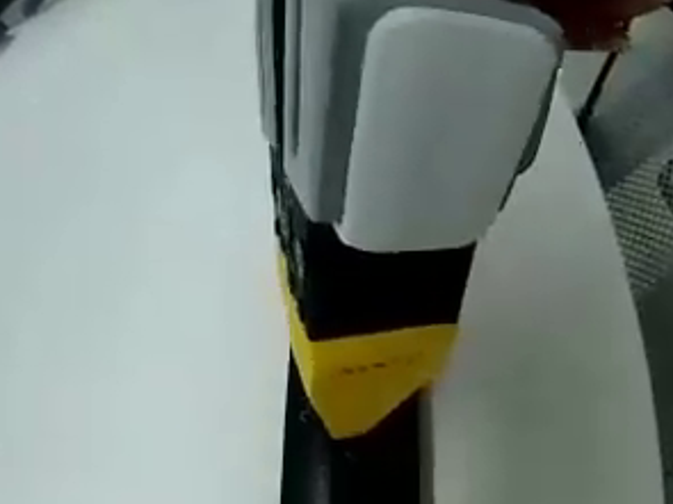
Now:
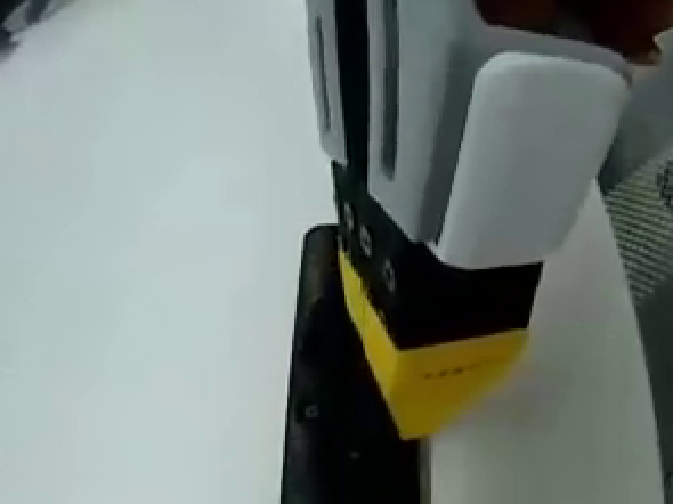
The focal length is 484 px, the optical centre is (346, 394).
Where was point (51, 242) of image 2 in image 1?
[48, 240]
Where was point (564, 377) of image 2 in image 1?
[565, 376]
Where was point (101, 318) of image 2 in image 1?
[99, 316]
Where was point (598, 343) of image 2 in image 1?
[599, 342]
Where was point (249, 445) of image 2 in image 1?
[249, 445]
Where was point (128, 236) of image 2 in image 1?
[126, 233]
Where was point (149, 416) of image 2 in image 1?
[148, 416]
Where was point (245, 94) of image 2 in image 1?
[243, 89]
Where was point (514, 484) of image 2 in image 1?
[515, 484]
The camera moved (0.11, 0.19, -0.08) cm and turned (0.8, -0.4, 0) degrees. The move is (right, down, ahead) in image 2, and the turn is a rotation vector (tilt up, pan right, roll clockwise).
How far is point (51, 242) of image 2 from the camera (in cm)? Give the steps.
Same point in image 1: (48, 240)
Lens distortion: too large to triangulate
Depth by eye ≈ 17.6 cm
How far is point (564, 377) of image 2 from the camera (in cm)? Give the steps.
Same point in image 1: (565, 376)
Lens distortion: too large to triangulate
Depth by eye ≈ 14.9 cm
